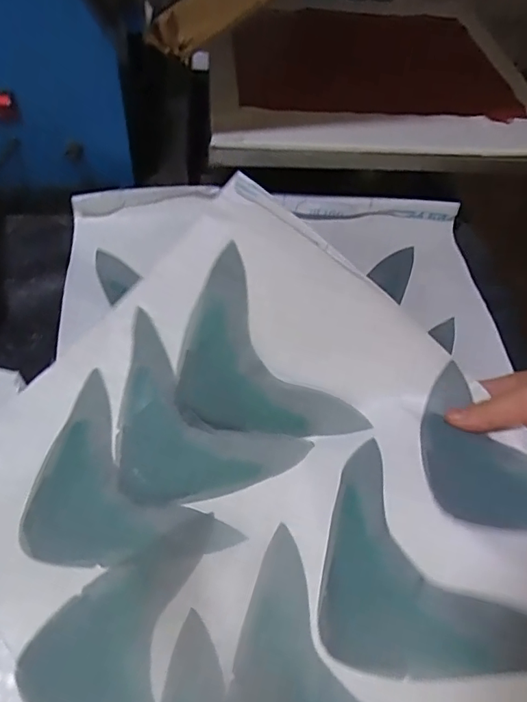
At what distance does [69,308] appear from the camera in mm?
490

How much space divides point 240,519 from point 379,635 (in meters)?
0.123

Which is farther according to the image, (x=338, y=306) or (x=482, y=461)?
(x=338, y=306)

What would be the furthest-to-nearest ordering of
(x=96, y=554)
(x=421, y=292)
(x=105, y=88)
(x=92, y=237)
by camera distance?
(x=421, y=292) > (x=92, y=237) > (x=105, y=88) > (x=96, y=554)

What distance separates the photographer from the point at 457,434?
370mm

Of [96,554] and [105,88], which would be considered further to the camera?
[105,88]

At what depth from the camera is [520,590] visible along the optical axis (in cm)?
26.8

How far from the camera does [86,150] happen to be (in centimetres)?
52.8

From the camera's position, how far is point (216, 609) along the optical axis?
1.141ft

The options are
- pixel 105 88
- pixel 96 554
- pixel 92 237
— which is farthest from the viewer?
pixel 92 237

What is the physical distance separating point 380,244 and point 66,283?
0.355 m

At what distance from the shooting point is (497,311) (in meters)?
1.303

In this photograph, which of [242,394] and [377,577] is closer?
[377,577]

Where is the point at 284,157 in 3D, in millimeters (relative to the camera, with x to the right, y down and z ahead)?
(21, -194, 520)

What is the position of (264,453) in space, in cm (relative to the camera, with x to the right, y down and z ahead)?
(0.0, 8.3, 40.8)

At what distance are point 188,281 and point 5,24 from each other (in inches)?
10.99

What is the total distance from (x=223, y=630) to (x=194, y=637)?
20mm

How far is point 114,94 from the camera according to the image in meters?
0.491

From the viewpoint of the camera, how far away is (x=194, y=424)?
41.5 cm

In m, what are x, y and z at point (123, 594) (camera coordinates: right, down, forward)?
(-0.097, 0.169, 0.348)

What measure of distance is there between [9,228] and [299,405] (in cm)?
36.6

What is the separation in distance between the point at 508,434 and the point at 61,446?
1.120ft

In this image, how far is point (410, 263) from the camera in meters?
0.579
